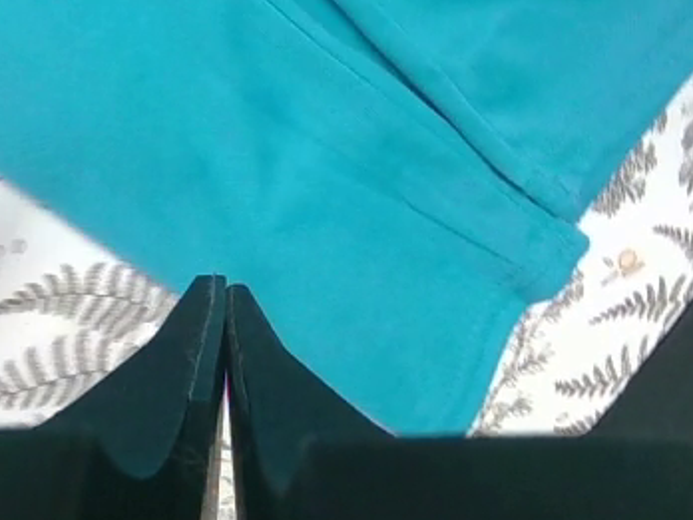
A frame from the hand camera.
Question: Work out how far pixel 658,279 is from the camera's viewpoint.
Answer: 13.0 in

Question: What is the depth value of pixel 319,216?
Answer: 10.3 in

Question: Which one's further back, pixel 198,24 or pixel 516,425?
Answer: pixel 516,425

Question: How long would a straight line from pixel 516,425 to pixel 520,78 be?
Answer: 5.4 in

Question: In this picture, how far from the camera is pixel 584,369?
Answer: 13.0 in

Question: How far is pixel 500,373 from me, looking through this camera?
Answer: 12.4 in

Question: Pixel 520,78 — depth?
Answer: 10.8 in

